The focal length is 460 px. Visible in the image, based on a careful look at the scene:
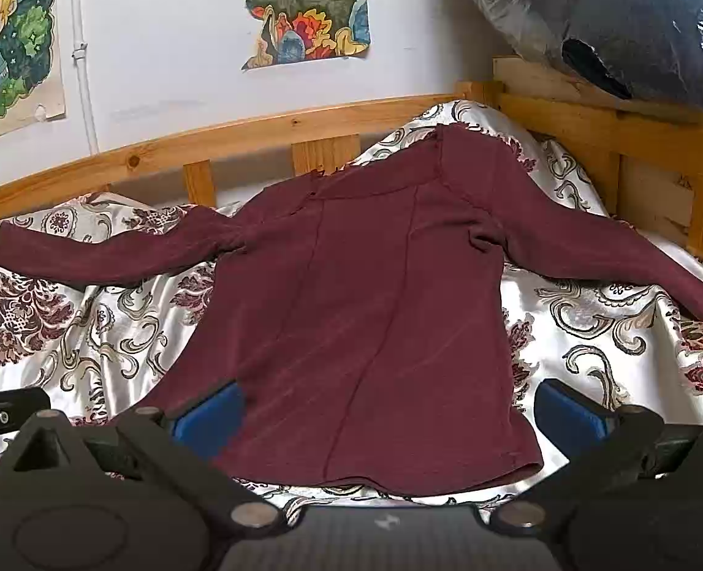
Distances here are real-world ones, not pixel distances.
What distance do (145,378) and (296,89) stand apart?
563 millimetres

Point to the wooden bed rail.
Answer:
(691,155)

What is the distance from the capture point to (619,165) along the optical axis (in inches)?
20.16

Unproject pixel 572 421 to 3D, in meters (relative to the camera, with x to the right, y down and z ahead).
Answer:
(0.053, 0.033, 0.098)

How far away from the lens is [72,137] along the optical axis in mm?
703

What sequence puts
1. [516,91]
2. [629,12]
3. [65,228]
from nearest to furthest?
1. [629,12]
2. [65,228]
3. [516,91]

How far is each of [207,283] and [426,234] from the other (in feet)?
0.93

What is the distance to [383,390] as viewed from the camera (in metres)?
0.38

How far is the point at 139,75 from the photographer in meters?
0.69

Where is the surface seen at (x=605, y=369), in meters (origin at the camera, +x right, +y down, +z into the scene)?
(0.191, 0.065, 0.305)

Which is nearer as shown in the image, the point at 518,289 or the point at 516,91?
the point at 518,289

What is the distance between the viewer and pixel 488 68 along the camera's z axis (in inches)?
31.80

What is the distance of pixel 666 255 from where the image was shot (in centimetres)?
39.8

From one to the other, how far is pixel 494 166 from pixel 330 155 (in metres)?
0.30

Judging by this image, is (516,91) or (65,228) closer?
(65,228)

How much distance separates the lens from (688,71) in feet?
0.93

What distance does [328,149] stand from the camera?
29.74 inches

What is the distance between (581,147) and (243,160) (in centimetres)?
54.2
